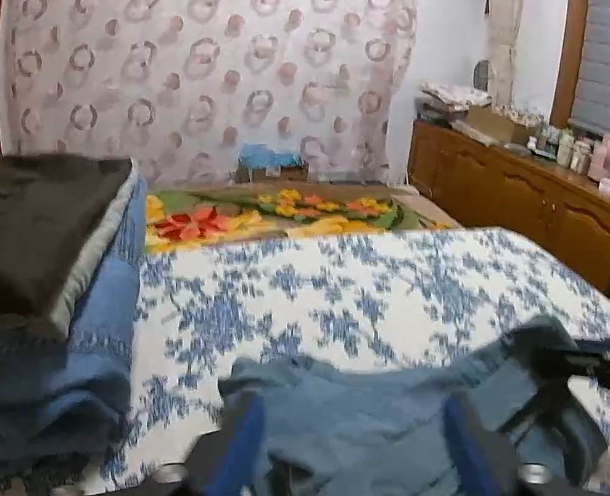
Of the point at 316,74 and the point at 273,196, the one nearer the lens is the point at 273,196.
Seen from the camera, the point at 303,234 lies at a depth of one hundred ten centimetres.
From where the picture was taken, the point at 224,111 is about one hundred ninety-seven centimetres away.
The range from the camera to the point at 147,445 is nineteen centimetres.
From the camera's viewpoint, the farther of the point at 404,163 and the point at 562,191 is the point at 404,163.
